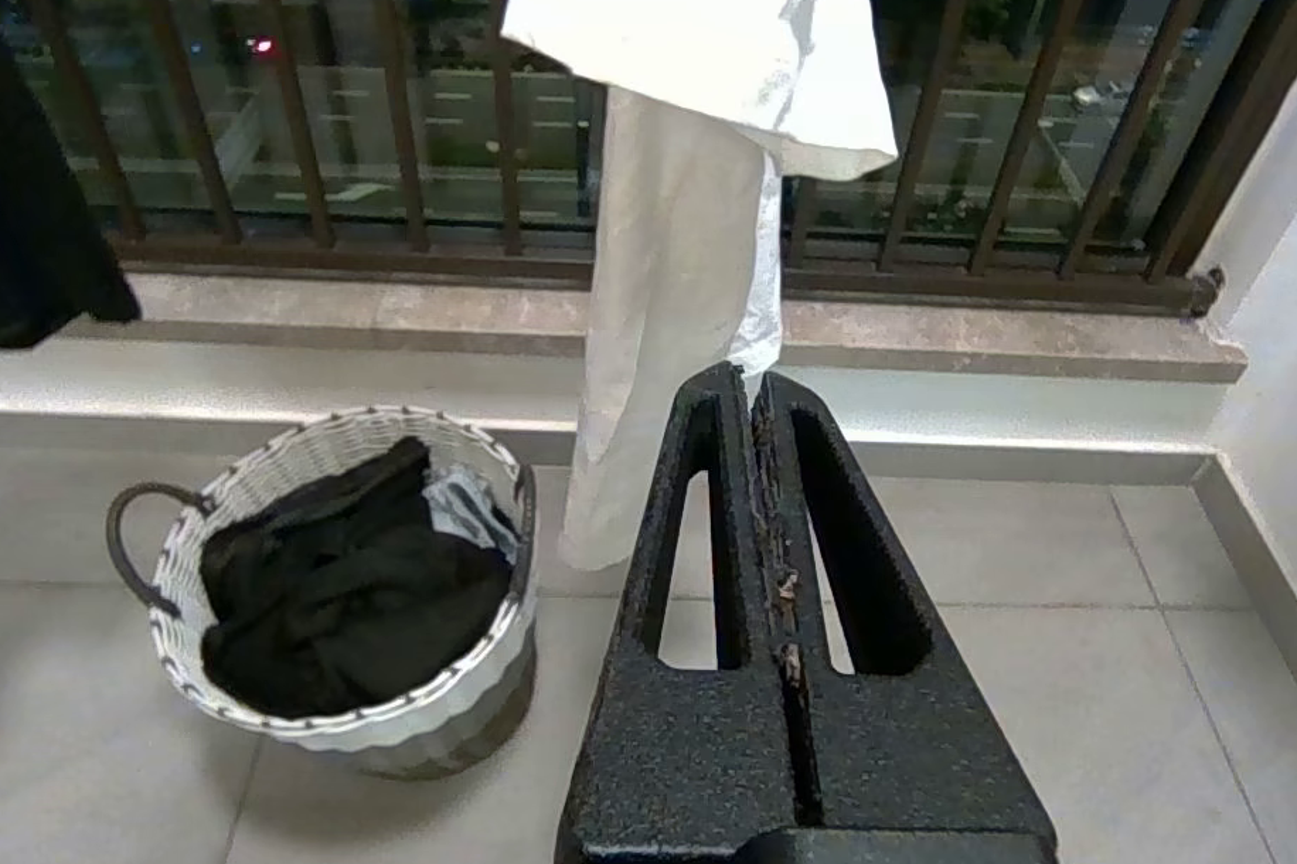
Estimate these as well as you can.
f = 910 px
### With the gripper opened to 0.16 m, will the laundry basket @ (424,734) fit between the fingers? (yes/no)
no

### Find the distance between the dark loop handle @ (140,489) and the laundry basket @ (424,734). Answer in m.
0.359 m

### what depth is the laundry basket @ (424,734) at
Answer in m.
0.891 m

